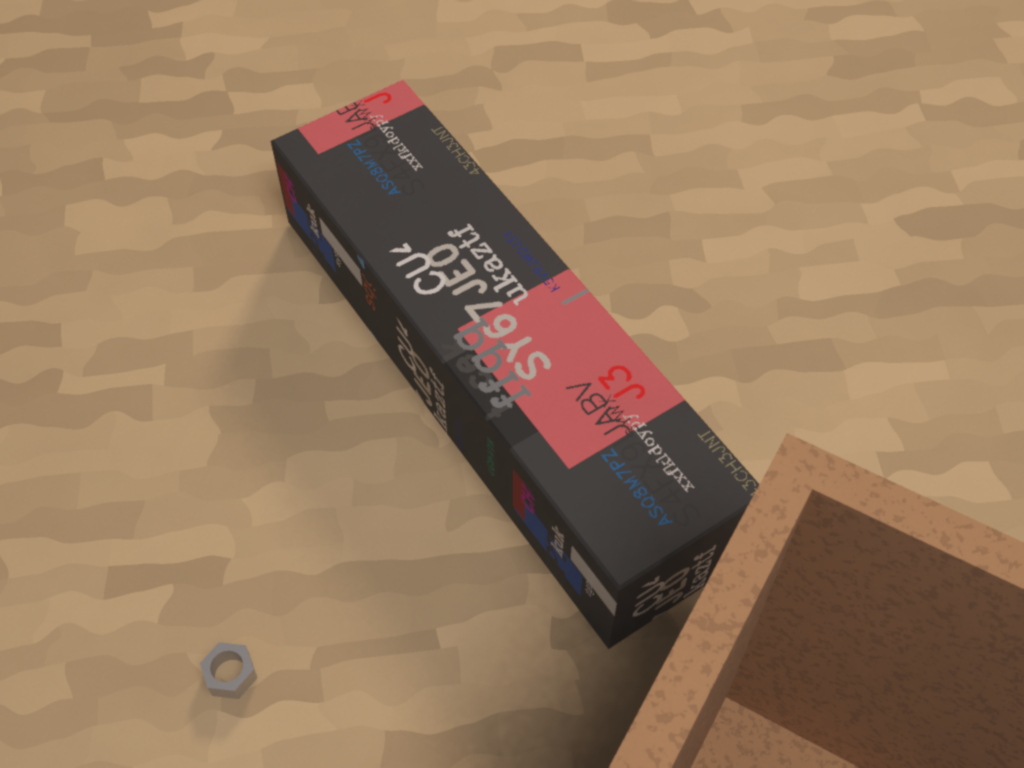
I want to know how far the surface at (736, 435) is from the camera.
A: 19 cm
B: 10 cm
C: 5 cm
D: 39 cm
D
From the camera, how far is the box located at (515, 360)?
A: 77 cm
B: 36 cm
B
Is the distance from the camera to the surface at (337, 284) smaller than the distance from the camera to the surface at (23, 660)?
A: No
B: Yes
A
